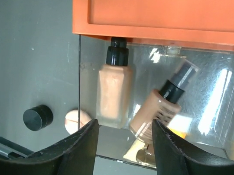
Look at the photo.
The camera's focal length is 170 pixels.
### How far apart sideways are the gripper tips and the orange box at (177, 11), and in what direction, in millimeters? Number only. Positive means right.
+38

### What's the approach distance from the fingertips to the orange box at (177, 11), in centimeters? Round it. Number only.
4

